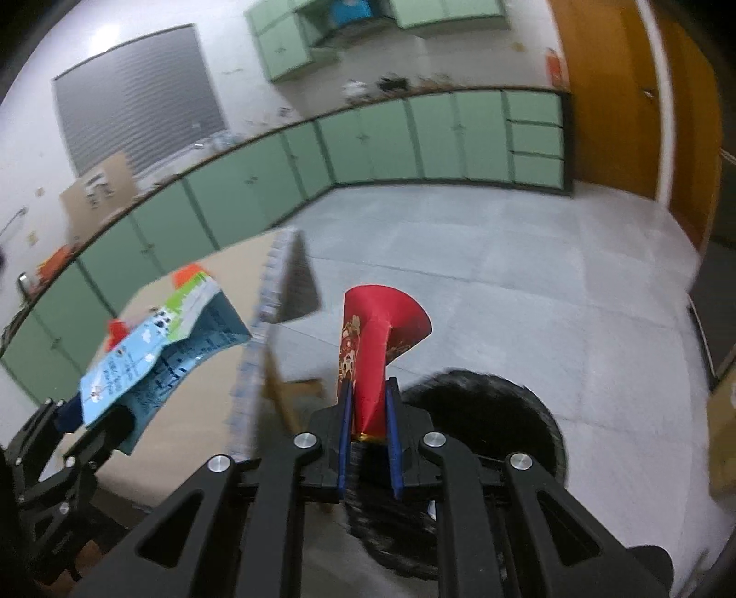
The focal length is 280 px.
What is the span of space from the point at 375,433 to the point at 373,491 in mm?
380

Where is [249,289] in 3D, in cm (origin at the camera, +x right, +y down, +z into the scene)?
(-19.4, -3.9, 43.3)

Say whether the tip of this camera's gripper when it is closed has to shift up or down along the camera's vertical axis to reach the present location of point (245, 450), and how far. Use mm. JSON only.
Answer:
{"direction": "down", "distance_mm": 90}

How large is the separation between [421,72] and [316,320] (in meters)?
2.31

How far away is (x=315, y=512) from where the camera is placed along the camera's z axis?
590 mm

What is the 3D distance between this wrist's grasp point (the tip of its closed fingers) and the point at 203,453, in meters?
0.22

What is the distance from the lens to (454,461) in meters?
0.07

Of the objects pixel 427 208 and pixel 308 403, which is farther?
pixel 427 208

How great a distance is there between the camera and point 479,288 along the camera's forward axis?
41.86 inches

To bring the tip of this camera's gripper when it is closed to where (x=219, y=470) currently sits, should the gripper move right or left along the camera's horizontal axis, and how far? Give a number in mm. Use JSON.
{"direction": "left", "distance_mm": 41}

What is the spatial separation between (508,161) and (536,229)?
0.68m

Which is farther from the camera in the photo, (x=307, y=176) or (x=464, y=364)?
(x=307, y=176)

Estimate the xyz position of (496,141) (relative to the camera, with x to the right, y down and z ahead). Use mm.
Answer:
(882, -1185, 1538)

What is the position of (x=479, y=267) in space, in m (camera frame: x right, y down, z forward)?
(0.484, -0.202, 1.163)

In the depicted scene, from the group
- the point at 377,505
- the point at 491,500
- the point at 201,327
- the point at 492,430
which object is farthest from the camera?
the point at 492,430

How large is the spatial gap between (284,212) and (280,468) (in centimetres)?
238.3

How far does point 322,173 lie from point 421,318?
2.67m

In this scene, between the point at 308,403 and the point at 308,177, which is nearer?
the point at 308,403

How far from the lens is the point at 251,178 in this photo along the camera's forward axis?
183.0 centimetres

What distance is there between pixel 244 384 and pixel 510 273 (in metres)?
1.12

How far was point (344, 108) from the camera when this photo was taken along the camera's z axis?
1.93 metres

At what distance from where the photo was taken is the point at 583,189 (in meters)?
1.57

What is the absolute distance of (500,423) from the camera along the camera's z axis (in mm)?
440

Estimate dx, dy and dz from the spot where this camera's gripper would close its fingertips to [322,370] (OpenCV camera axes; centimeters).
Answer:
(-16.0, 16.0, 82.6)

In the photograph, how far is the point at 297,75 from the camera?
217.9cm

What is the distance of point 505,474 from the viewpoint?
0.210 feet

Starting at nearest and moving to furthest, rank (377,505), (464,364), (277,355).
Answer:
(377,505) < (464,364) < (277,355)
